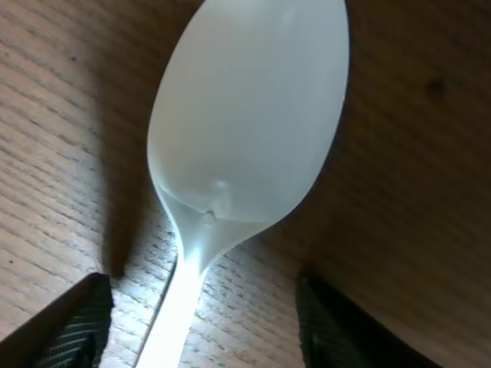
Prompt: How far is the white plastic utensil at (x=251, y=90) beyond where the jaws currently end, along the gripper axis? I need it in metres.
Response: 0.006

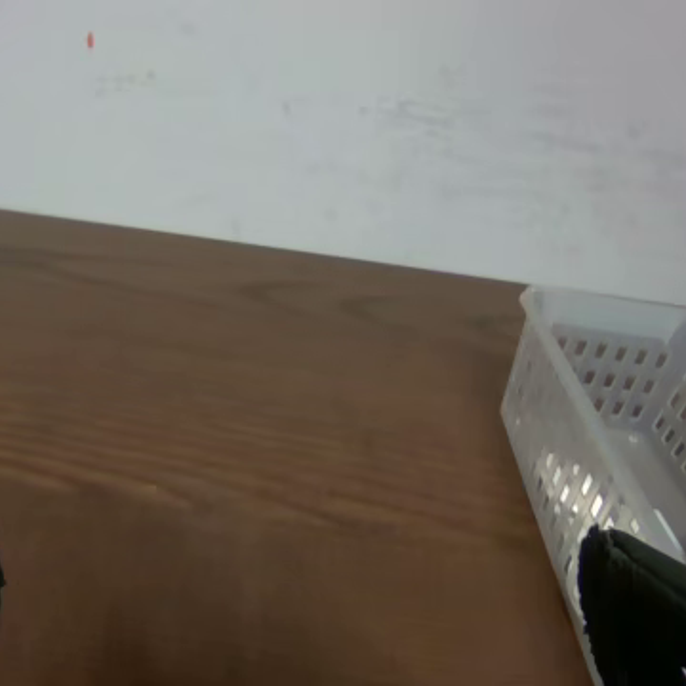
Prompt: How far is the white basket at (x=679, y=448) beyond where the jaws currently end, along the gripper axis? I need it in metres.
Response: 0.249

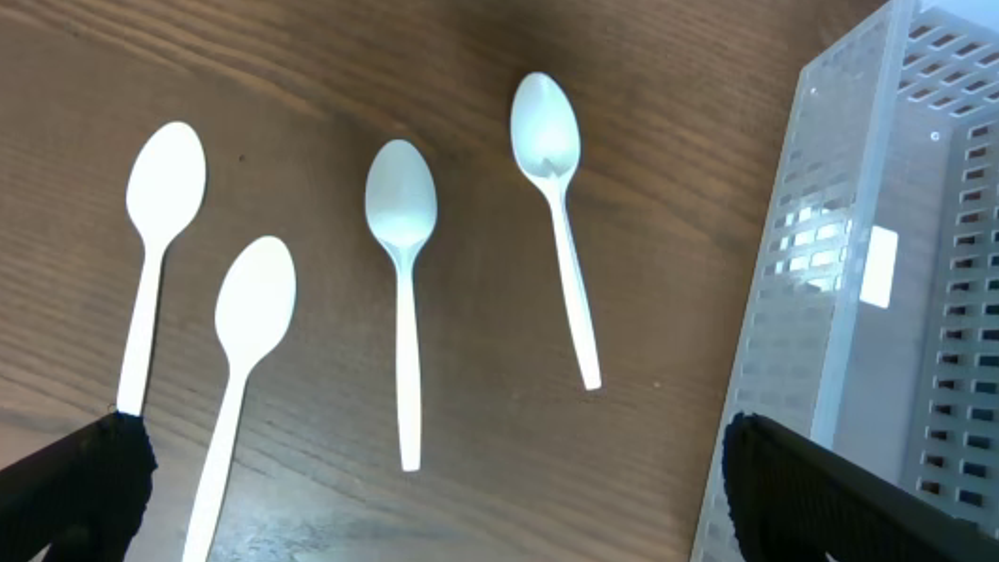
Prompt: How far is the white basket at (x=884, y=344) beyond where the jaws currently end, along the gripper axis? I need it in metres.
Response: 0.205

